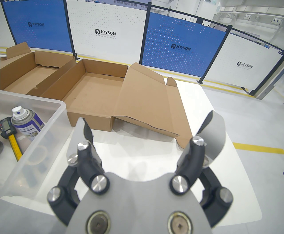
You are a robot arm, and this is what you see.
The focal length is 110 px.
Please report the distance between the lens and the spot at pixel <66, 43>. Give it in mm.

Approximately 2206 mm.

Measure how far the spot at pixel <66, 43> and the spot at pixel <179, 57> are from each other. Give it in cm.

247.2 cm or so.

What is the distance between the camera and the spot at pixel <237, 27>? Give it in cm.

Roughly 233.4 cm.

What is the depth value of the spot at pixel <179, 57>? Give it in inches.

Approximately 88.2 in.

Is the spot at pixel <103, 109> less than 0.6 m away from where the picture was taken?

Yes.

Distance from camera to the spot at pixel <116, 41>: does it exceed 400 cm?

No.

